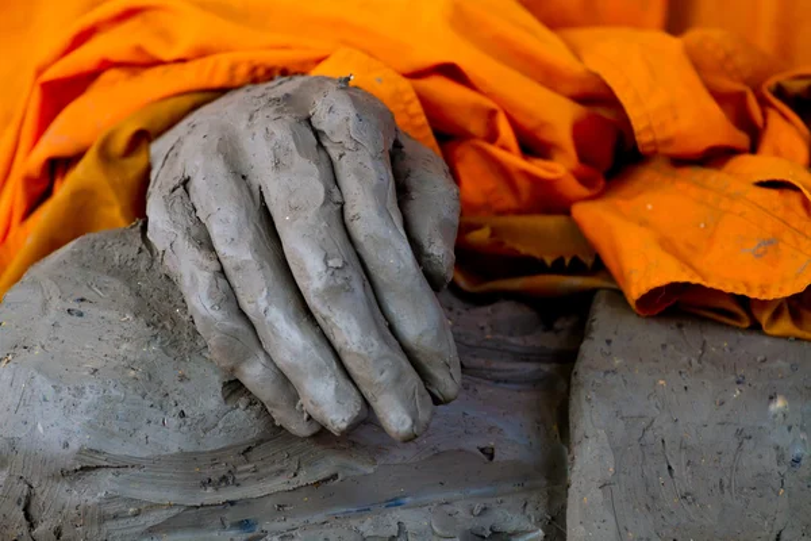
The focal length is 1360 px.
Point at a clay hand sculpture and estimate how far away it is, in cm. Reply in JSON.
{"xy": [312, 253], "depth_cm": 55.7}
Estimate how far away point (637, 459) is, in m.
0.622
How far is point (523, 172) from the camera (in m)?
0.736
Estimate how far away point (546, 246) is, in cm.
73.8
